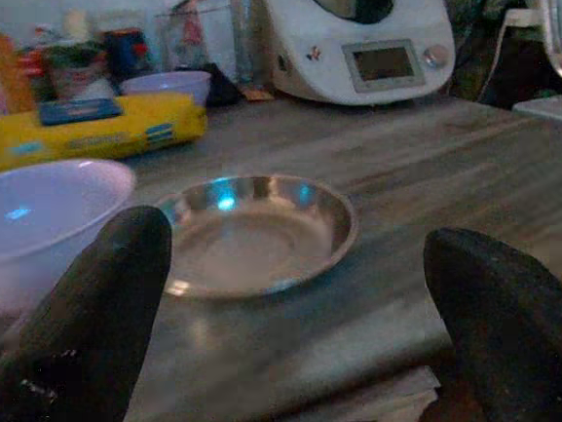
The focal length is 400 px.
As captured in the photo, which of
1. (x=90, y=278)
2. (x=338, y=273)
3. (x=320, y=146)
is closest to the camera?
(x=90, y=278)

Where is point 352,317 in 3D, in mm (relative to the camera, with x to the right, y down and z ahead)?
(41, 62, 231)

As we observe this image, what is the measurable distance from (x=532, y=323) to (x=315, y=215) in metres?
0.25

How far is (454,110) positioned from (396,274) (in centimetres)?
39.4

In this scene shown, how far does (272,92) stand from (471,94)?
44.0cm

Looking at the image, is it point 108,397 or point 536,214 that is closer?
point 108,397

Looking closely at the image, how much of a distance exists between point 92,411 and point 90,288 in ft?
0.06

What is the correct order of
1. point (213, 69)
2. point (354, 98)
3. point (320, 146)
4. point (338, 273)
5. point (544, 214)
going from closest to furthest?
1. point (338, 273)
2. point (544, 214)
3. point (320, 146)
4. point (354, 98)
5. point (213, 69)

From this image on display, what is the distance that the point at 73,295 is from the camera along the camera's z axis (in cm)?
6.4

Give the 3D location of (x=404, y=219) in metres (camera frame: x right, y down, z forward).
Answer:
(0.098, 0.007, 0.319)

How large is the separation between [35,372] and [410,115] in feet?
1.85

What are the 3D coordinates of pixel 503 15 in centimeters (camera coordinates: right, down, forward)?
(40.1, -35.4, 72.0)

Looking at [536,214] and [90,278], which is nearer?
[90,278]

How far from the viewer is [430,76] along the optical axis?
1.949ft

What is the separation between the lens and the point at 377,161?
424 millimetres

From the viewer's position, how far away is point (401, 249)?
11.14 inches

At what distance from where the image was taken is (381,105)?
1.988 feet

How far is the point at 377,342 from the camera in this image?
215 mm

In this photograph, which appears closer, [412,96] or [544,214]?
[544,214]

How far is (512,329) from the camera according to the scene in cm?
7.0

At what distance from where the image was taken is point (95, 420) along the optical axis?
0.07 m

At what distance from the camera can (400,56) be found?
0.59m
